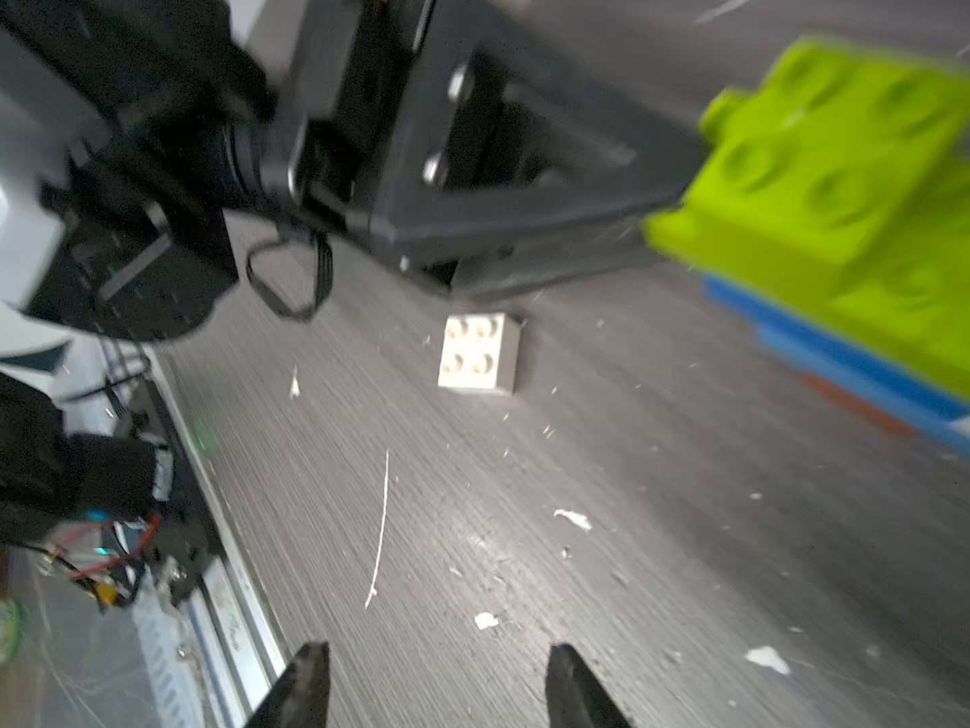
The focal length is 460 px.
<question>Measure the gap from the fingertips to the white brick.</question>
<answer>13.7 cm.</answer>
